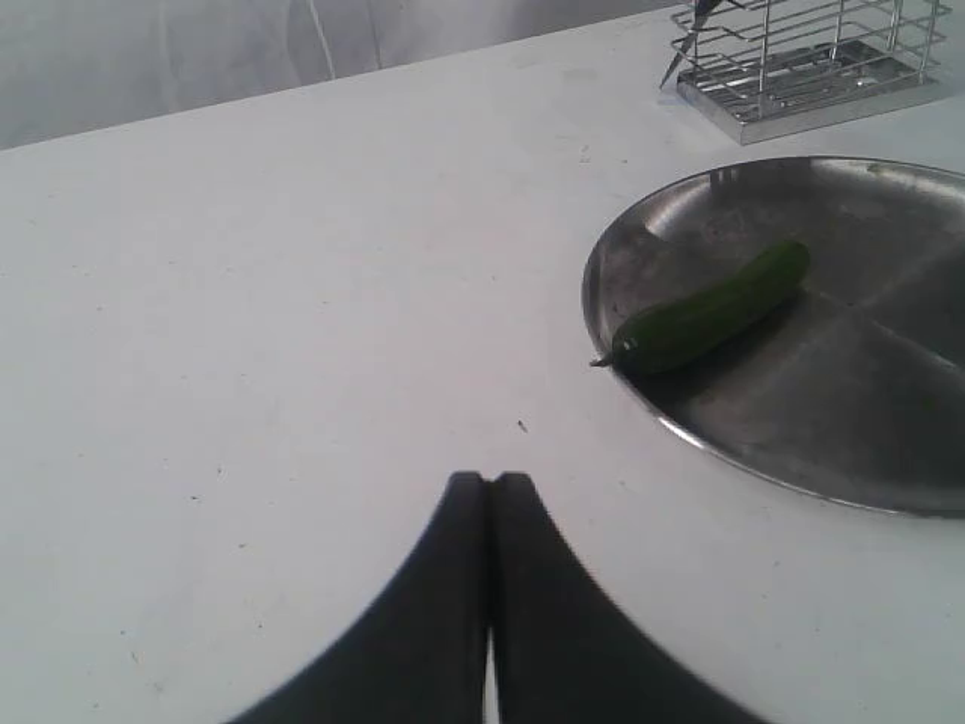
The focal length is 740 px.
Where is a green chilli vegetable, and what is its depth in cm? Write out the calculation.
Location: (709, 311)
Opposite edges: (692, 292), (719, 346)
Apparent span = sqrt((719 - 692)^2 + (346 - 292)^2) = 60 px
Actual span ≈ 2.7 cm
Depth = focal length * actual span / apparent span = 740 * 2.7 / 60 = 33.3 cm
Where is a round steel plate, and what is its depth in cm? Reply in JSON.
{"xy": [846, 406], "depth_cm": 30.8}
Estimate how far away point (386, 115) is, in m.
0.61
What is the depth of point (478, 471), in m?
0.29
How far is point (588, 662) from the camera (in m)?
0.07
